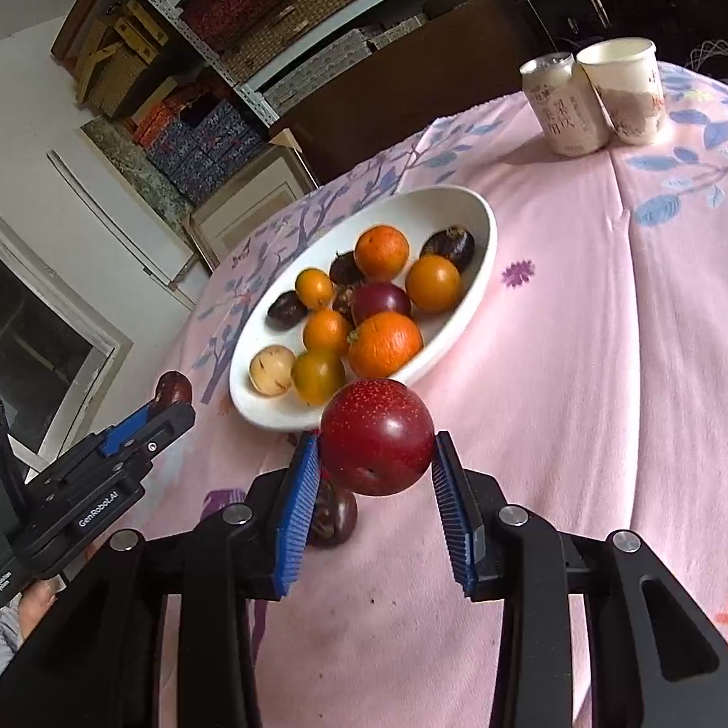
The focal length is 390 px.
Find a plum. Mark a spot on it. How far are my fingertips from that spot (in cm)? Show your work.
Where the fingertips would meet: at (380, 451), depth ≈ 12.9 cm
Plum: at (375, 445), depth ≈ 10.6 cm
Ahead = object depth - fingertip depth = 10.6 - 12.9 = -2.3 cm
Right of the fingertips ≈ -0.1 cm
Down from the fingertips ≈ -0.8 cm
Straight-line distance = √(ahead² + right² + down²) = √((-2.3)² + (-0.1)² + (-0.8)²) = 2.4 cm
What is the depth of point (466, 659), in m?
0.120
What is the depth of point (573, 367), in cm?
18.3
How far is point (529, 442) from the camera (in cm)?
17.5
